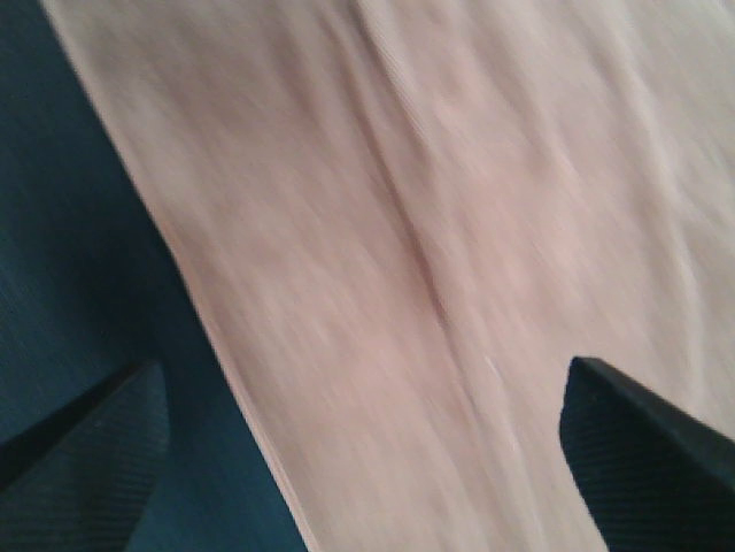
Q1. What's the distance to pixel (409,510) from the camera position (centimetres)? Number only.
A1. 25.2

Q2. Looking at this photo, is pixel (647,257) or pixel (350,186) farther from where the picture was taken?
A2. pixel (647,257)

Q3. Please estimate how far pixel (536,359) lies from pixel (647,257). Use centimetres. Number only.
A3. 7.1

Q4. What's the distance between pixel (495,508) and pixel (335,499) (centimetres)? Number only.
A4. 7.7

Q5. Given pixel (219,46) and pixel (335,499), return the one farther from the camera.
A5. pixel (335,499)

Q6. How far apart, point to point, are pixel (219,46) and pixel (350,186) (centimetres)? Number only.
A6. 7.0

